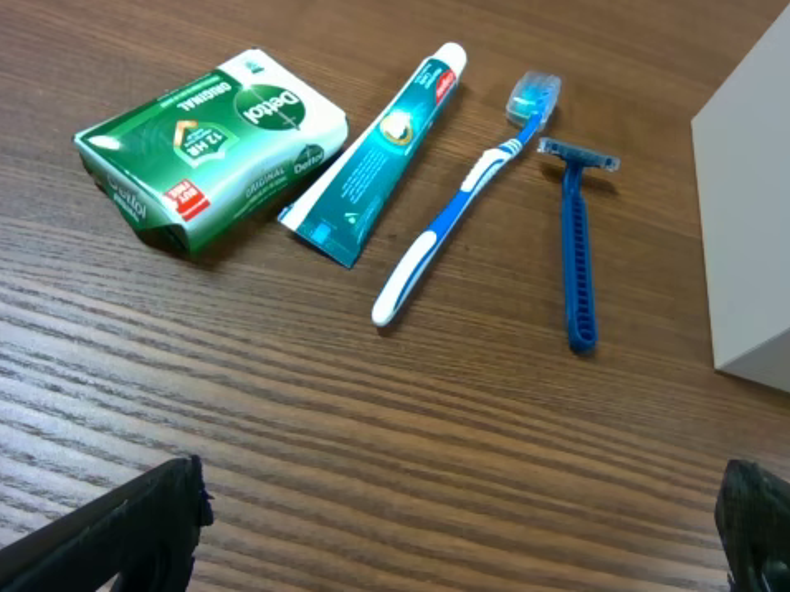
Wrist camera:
With 0.18 m more along my pointing direction, would I still be short of the toothbrush at (x=534, y=96)? Reply YES or NO.

YES

How far sideways must you move the gripper to be aligned with the toothbrush at (x=534, y=96)? Roughly is fine.

0.04 m to the right

